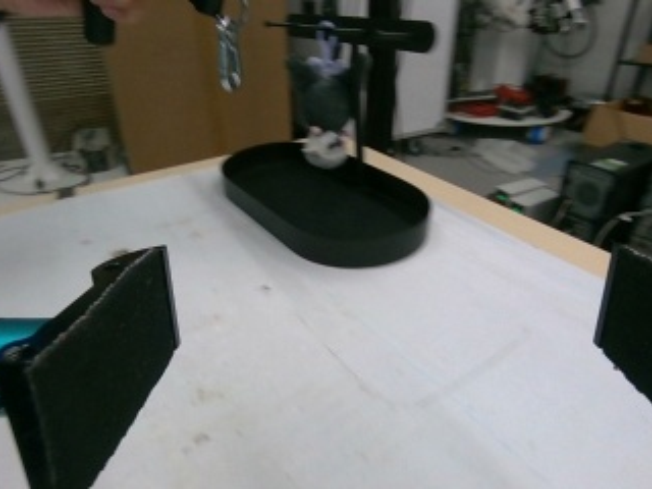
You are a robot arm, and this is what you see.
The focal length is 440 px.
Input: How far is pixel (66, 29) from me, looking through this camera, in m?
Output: 2.407 m
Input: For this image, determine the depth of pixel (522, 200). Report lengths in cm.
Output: 165.6 cm
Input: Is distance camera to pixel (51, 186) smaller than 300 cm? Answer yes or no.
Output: yes
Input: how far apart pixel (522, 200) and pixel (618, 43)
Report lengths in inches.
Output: 72.3 in
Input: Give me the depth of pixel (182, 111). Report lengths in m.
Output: 1.946 m
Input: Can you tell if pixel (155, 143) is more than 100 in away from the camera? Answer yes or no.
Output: no
